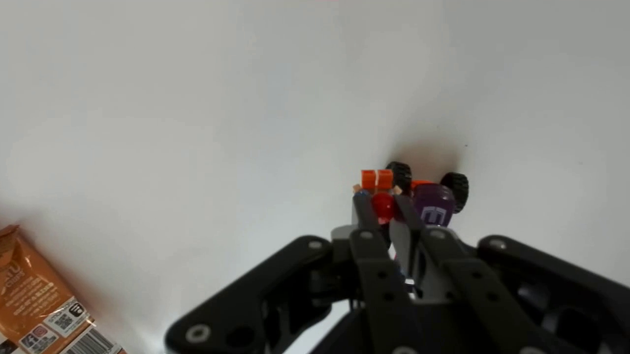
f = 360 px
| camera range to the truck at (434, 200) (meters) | 0.213 |
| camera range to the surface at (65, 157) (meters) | 0.253 |
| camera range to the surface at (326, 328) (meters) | 0.311 |
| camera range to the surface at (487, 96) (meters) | 0.229 |
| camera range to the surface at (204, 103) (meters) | 0.235 |
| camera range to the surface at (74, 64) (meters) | 0.226 |
